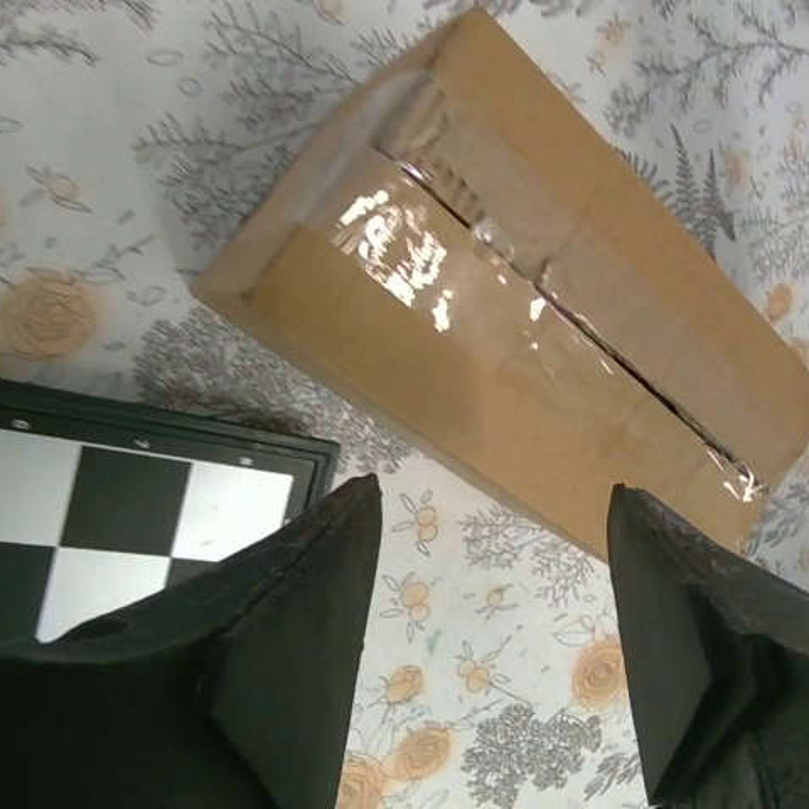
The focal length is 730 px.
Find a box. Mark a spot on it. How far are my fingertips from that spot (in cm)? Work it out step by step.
Where the fingertips would meet: at (493, 503), depth ~ 14.9 cm
Box: at (511, 321), depth ~ 18.8 cm
Forward = object depth - fingertip depth = 18.8 - 14.9 = 3.9 cm
Right of the fingertips ~ 0.4 cm
Down from the fingertips ~ -4.2 cm
Total distance = sqrt(forward**2 + right**2 + down**2) = sqrt(3.9**2 + 0.4**2 + (-4.2)**2) = 5.7 cm
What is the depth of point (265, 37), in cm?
26.2
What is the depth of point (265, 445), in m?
0.266
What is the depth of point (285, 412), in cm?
28.8
